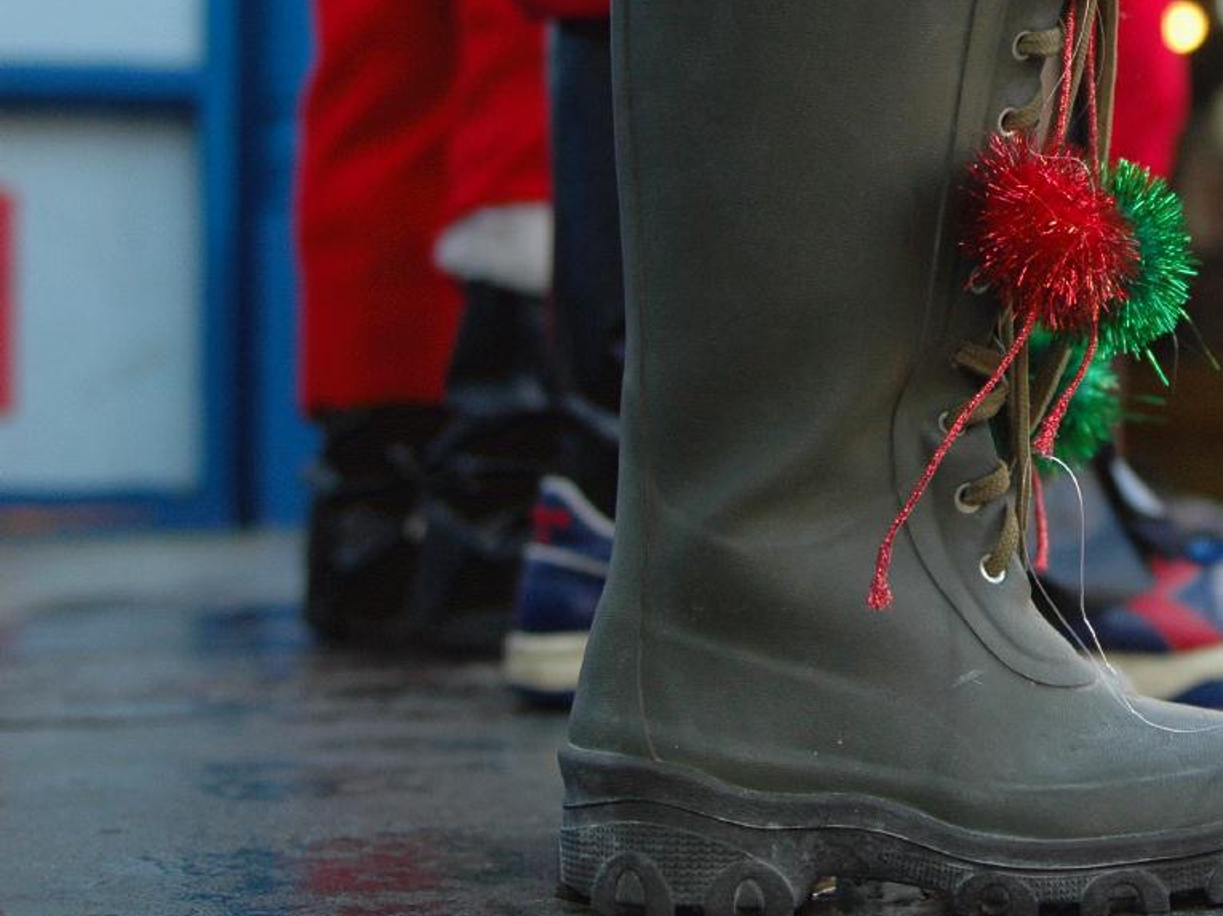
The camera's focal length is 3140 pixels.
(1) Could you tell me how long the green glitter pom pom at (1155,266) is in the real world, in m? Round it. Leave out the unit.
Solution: 0.06
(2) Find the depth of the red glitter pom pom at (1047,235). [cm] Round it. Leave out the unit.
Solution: 109
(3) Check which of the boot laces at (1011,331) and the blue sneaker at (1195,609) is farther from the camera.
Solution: blue sneaker
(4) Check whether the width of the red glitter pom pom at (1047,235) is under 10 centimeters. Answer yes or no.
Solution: yes
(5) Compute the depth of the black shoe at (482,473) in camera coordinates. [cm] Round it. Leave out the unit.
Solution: 176
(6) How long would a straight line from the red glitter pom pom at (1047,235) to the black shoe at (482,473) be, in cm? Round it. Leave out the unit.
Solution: 75
